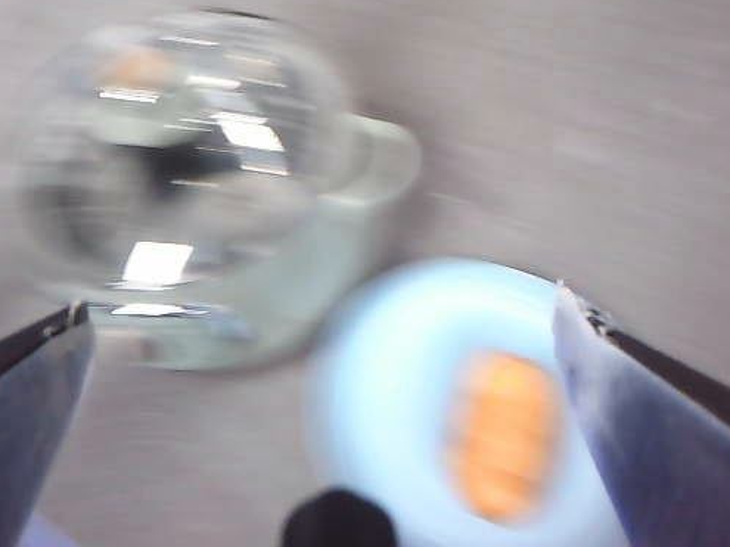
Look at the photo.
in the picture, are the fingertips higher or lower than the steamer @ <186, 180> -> Lower
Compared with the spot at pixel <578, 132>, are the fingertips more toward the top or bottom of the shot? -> Bottom
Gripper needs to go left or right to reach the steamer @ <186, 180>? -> Left
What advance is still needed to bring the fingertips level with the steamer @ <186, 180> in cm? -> 40.0 centimeters
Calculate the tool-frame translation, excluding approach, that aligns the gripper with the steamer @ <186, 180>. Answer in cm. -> 11.7 centimeters to the left, 11.8 centimeters down
